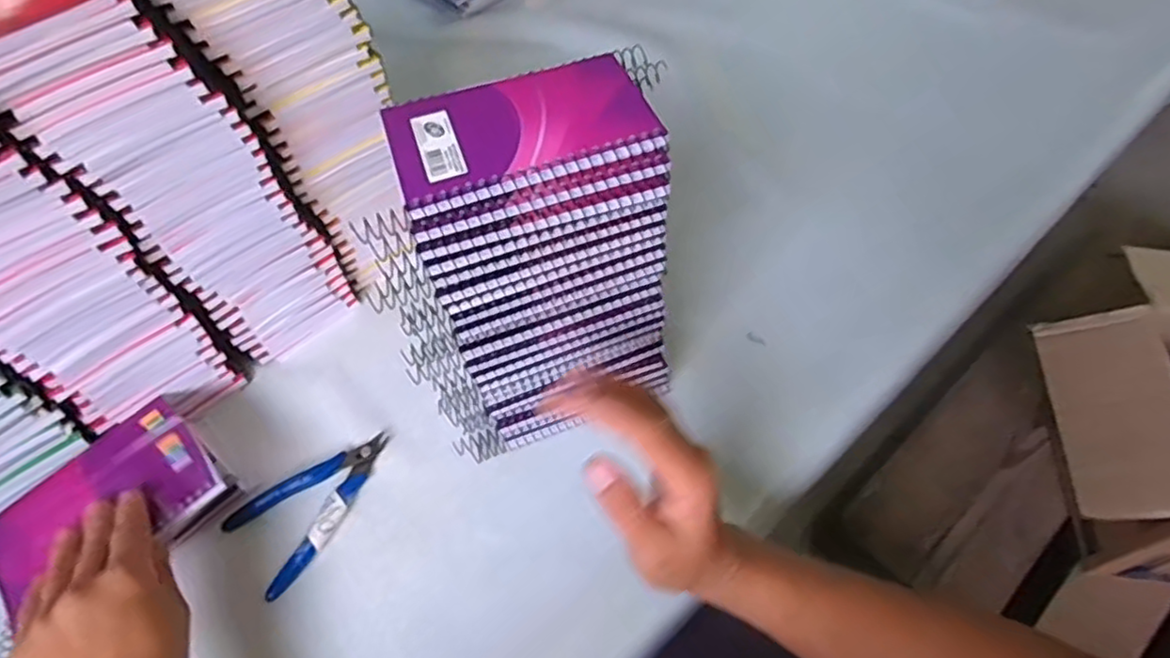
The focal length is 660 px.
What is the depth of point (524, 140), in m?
0.328
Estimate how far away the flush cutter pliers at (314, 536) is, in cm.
46.2
